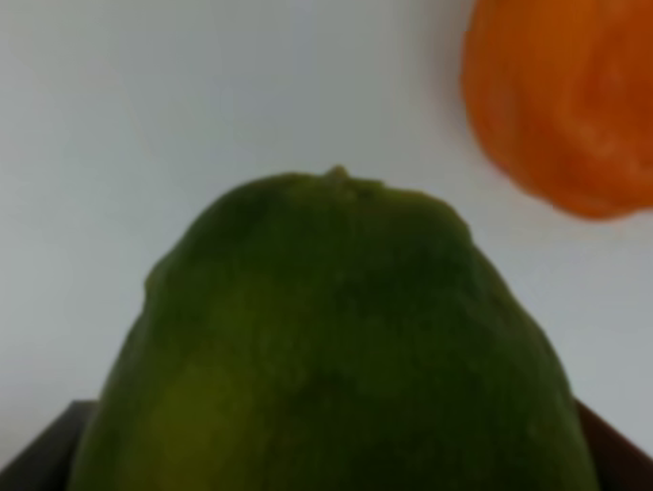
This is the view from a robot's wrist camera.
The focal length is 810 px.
the point at (546, 229) compared to the point at (481, 49), nearer: The point at (481, 49)
depth at the point at (352, 54): 22.7 centimeters
the point at (561, 288) observed depth: 24.6 centimeters
viewer distance to the point at (247, 95): 22.8 centimeters
depth of the point at (378, 25): 22.5 centimeters
true distance the point at (247, 95) to the point at (481, 49): 6.9 centimeters
